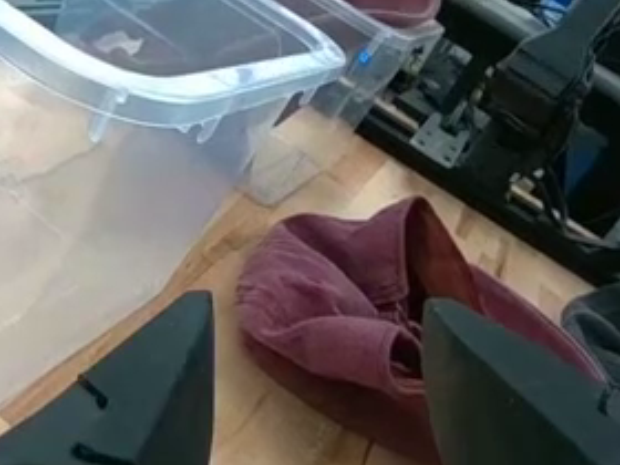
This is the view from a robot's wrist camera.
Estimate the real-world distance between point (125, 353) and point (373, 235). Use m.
Best guess: 0.354 m.

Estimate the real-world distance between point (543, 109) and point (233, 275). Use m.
Best guess: 0.404 m.

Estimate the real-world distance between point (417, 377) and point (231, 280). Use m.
Best guess: 0.121 m.

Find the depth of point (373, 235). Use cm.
I'd say 43.0 cm.

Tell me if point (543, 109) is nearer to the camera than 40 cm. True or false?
False.

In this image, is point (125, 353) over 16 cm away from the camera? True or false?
False.

